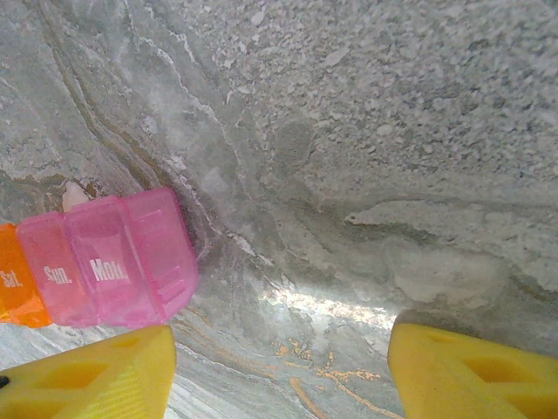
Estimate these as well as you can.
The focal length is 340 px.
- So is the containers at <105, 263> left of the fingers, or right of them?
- That's left.
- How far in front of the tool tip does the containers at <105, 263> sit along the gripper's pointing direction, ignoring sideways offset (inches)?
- Around 0.5 in forward.
